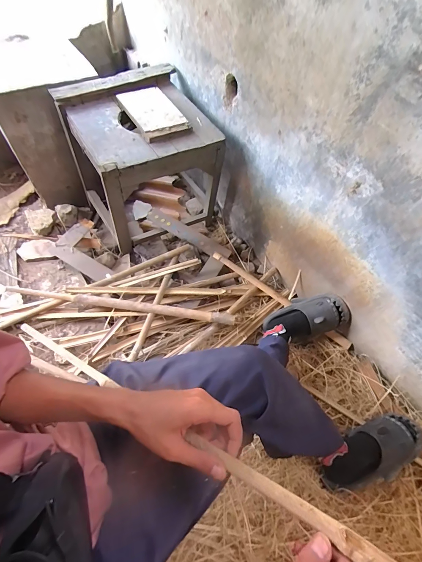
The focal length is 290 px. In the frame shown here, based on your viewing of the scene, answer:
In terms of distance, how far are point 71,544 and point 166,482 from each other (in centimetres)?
22.5

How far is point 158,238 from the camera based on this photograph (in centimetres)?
120.2

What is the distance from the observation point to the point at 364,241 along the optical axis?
2.502ft

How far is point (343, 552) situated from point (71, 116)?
1216 mm

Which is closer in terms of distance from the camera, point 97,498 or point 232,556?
point 97,498

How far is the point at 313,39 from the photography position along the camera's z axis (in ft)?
2.111

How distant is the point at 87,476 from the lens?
0.450m

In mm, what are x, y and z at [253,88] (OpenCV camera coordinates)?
(125, -560, 834)

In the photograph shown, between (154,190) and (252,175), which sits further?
(154,190)

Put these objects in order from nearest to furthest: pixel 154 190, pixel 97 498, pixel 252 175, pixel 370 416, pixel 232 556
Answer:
pixel 97 498
pixel 232 556
pixel 370 416
pixel 252 175
pixel 154 190

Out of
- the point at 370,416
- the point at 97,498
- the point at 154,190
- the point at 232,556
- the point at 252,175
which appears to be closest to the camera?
the point at 97,498

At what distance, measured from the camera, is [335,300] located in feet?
3.029

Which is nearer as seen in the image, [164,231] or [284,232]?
[284,232]

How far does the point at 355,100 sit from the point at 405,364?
716 mm

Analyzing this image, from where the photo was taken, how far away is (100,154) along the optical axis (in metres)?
0.848

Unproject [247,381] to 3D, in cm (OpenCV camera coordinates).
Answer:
(6.4, 18.0, 51.1)

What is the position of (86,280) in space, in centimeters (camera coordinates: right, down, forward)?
(-47.0, -0.1, 107.8)

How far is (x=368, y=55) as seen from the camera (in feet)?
1.830

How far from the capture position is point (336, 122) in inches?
26.60

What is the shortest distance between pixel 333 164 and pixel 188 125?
0.499 m

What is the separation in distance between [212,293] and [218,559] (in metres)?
0.728

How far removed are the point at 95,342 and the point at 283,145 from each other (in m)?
0.849

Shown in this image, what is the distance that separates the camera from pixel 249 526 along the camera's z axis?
27.79 inches
